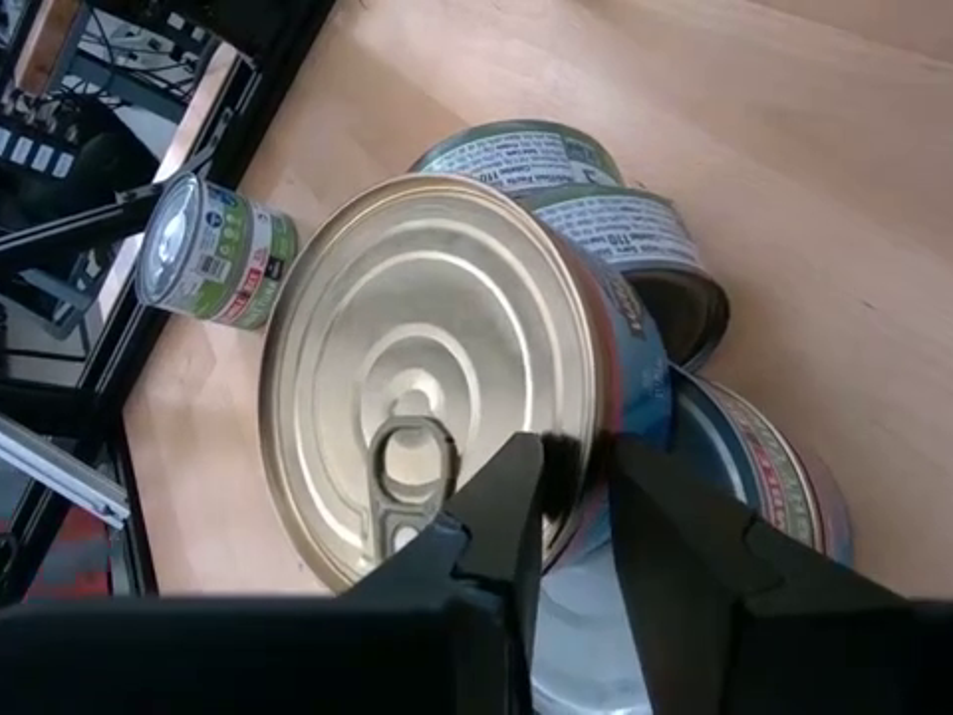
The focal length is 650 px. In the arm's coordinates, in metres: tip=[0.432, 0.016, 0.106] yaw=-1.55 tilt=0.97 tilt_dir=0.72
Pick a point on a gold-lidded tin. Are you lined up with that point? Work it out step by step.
Gold-lidded tin: pixel (431, 378)
Going straight down, the gripper lands at: (575, 471)
Gap right in the picture ≈ -0.024 m
Gap up in the picture ≈ 0.018 m
Picture right, in the arm's axes = (cos(yaw), sin(yaw)) = (cos(-1.55), sin(-1.55)) = (0.021, -1.000)
Picture up, in the arm's axes = (-sin(yaw), cos(yaw)) = (1.000, 0.021)
Move = gap right × picture right + gap up × picture up = -0.024 × (0.021, -1.000) + 0.018 × (1.000, 0.021) = (0.017, 0.024) m
New position = tip + move = (0.432, 0.016) + (0.017, 0.024) = (0.449, 0.040) m
Length of the move = √(0.017² + 0.024²) = 0.029 m
Lined up (within 0.02 m)? 0.029 ≥ 0.02, so no
